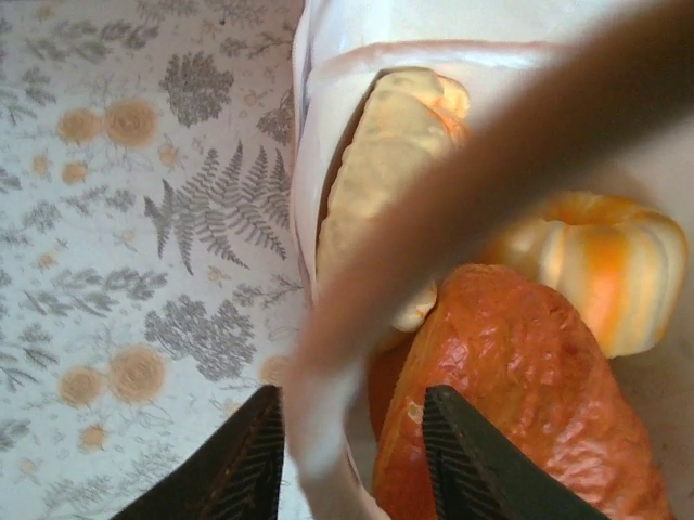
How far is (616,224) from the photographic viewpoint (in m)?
0.159

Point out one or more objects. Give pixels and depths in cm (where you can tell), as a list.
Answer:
- striped roll (602, 272): 14.7 cm
- bag wall (315, 325)
- pale loaf (378, 184): 15.1 cm

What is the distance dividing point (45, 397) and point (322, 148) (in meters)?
0.296

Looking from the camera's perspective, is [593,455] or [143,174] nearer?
[593,455]

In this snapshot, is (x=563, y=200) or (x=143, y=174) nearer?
(x=563, y=200)

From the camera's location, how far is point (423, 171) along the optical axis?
0.509 ft

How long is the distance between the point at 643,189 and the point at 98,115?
1.212 ft

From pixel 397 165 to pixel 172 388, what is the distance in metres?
0.254

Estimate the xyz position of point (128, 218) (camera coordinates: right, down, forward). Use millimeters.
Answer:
(-170, -32, 325)

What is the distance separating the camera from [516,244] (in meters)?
0.160

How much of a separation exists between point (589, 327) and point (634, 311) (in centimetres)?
1.8

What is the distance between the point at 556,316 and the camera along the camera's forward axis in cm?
13.4

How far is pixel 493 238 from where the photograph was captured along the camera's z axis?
0.168m

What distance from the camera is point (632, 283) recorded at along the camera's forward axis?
147 mm

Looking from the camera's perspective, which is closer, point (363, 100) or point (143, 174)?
point (363, 100)

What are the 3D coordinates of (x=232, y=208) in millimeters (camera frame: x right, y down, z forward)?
(-90, -40, 331)

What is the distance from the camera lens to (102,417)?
308 millimetres

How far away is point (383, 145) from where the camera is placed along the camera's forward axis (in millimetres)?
157
